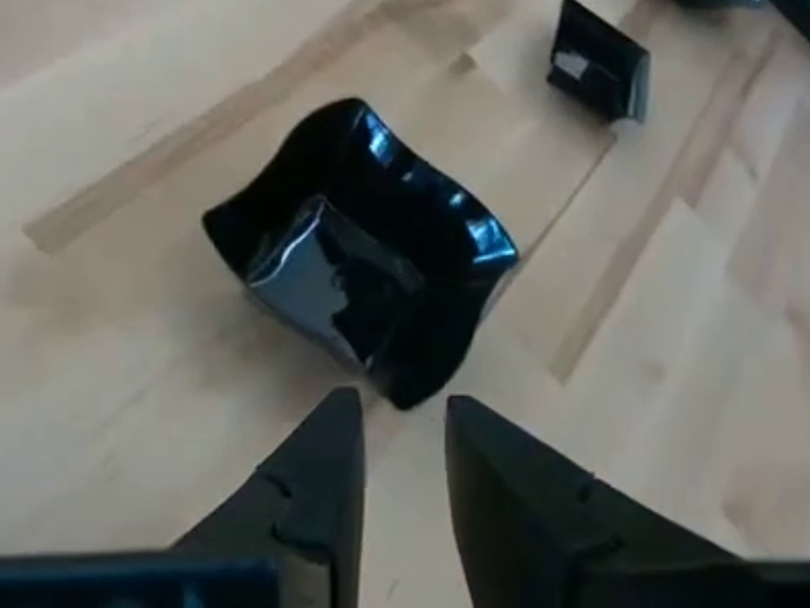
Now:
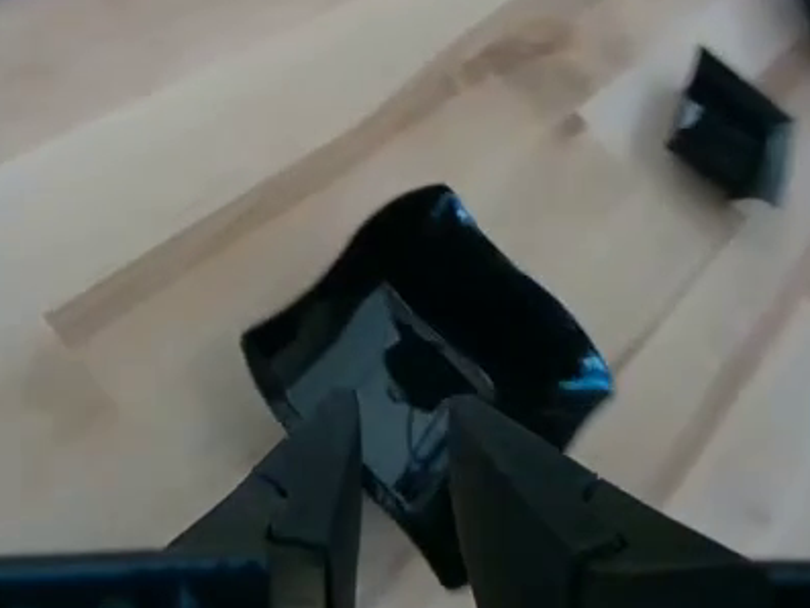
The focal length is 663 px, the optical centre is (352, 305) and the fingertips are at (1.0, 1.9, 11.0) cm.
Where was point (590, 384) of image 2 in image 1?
[499, 254]
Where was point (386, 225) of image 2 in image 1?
[314, 130]
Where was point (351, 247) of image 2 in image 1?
[286, 144]
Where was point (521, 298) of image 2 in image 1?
[434, 191]
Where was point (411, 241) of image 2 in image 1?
[336, 151]
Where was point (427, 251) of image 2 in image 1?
[350, 161]
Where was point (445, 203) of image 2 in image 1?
[363, 115]
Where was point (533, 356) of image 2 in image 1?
[448, 238]
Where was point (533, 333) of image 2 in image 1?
[447, 219]
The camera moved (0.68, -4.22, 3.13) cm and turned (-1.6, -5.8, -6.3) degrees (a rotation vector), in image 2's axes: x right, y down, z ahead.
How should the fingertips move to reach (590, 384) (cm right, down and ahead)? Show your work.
Match in image 1: (499, 254)
Lens distortion: small
Without the rotation = (499, 254) rotated by (1.6, 5.8, 6.3) degrees = (578, 254)
Parallax in y = 254 − 384 = -130 px
Pixels from centre = 254 − 305 = -51 px
Depth = (focal length × move down − pixels from centre × move ahead) / parallax = (663 × (-4.22) − (-51) × 3.13) / (-130) = (-2797.86 − (-159.63)) / (-130) = -2638.23 / (-130) = 20.3 cm
Right of the camera = (x − centre x) × depth / focal length = (590 − 352) × 20.3 / 663 = 7.3 cm
Down from the camera = (y − centre y) × depth / focal length = (384 − 305) × 20.3 / 663 = 2.4 cm
Offset = (right, down, depth) − fingertips = (7.3, 2.4, 20.3) − (1.0, 1.9, 11.0) = (6.3, 0.5, 9.3) cm
Would the fingertips close on that exact spot? no
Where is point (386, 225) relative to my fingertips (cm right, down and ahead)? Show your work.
Match in image 1: (314, 130)
Lens distortion: small
Without the rotation = (314, 130) rotated by (1.6, 5.8, 6.3) degrees = (402, 110)
Parallax in y = 110 − 225 = -115 px
Pixels from centre = 110 − 305 = -195 px
Depth = (focal length × move down − pixels from centre × move ahead) / parallax = (663 × (-4.22) − (-195) × 3.13) / (-115) = (-2797.86 − (-610.35)) / (-115) = -2187.51 / (-115) = 19.0 cm
Right of the camera = (x − centre x) × depth / focal length = (386 − 352) × 19.0 / 663 = 1.0 cm
Down from the camera = (y − centre y) × depth / focal length = (225 − 305) × 19.0 / 663 = -2.3 cm
Offset = (right, down, depth) − fingertips = (1.0, -2.3, 19.0) − (1.0, 1.9, 11.0) = (0.0, -4.2, 8.0) cm
Would the fingertips close on that exact spot? no
